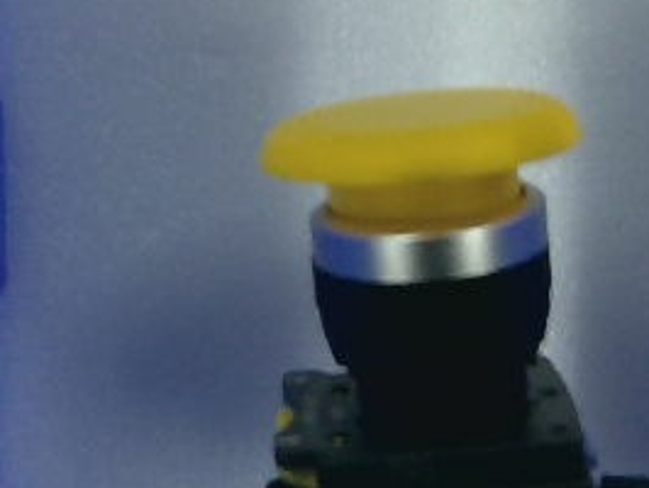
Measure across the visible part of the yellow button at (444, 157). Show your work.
Actual span ≈ 3.8 cm
Opposite edges: (270, 172), (569, 148)
Apparent span = √((569 - 270)² + (172 - 148)²) = 300 px
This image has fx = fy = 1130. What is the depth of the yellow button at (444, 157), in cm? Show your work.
Distance from the camera = focal length · actual span / apparent span = 1130 · 3.8 / 300 = 14.3 cm
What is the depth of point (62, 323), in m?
0.191
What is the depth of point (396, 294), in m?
0.133
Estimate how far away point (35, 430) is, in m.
0.192
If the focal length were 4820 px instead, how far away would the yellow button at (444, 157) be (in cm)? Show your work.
Distance from the camera = focal length · actual span / apparent span = 4820 · 3.8 / 300 = 61.1 cm
